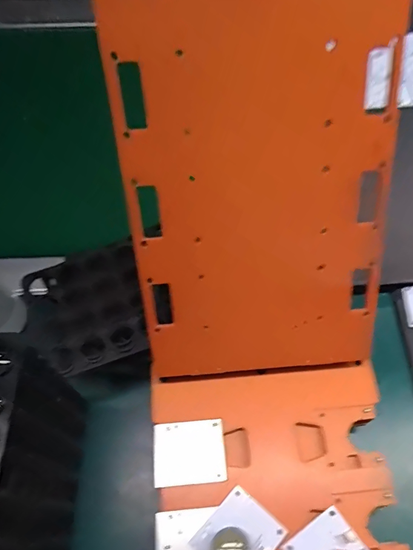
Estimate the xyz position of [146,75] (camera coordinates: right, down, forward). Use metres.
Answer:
(-0.030, -0.101, 0.236)

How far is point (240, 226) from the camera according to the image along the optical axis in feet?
0.874

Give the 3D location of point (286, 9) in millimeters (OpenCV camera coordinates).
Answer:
(43, -134, 235)

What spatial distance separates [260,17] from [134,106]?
8.0 cm

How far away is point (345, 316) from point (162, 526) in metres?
0.190

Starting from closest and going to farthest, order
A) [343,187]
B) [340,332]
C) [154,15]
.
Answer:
[154,15] < [343,187] < [340,332]

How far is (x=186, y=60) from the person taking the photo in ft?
0.772

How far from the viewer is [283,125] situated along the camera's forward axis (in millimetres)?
249

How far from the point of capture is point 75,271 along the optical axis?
1.121 ft

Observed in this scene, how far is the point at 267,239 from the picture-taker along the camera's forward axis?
0.884 feet

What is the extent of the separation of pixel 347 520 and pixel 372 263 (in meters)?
0.175

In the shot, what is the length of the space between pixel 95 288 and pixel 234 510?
7.89 inches

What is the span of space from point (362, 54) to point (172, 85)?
104mm

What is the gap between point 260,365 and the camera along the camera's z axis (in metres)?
0.292

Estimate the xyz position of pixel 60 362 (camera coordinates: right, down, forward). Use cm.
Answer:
(-10.8, 6.7, 29.8)

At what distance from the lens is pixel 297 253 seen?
0.887 feet

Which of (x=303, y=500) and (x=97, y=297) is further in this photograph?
(x=97, y=297)

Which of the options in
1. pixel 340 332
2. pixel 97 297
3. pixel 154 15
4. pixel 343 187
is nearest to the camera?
pixel 154 15

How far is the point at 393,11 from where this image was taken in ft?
0.761

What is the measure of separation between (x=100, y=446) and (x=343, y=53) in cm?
31.1

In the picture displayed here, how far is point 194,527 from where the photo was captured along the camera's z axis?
0.238m

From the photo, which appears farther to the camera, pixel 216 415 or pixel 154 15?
pixel 216 415

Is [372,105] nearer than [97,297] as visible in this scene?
Yes
